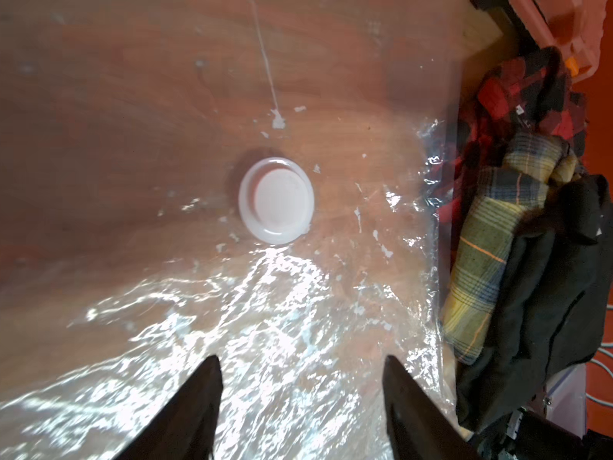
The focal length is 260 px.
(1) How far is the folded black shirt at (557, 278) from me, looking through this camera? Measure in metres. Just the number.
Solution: 0.220
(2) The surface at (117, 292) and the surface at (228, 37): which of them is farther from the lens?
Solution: surface at (228, 37)
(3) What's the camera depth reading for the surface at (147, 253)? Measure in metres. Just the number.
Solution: 0.145
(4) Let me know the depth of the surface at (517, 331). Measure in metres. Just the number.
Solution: 0.245
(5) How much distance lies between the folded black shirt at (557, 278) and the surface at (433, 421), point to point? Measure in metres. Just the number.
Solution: 0.230
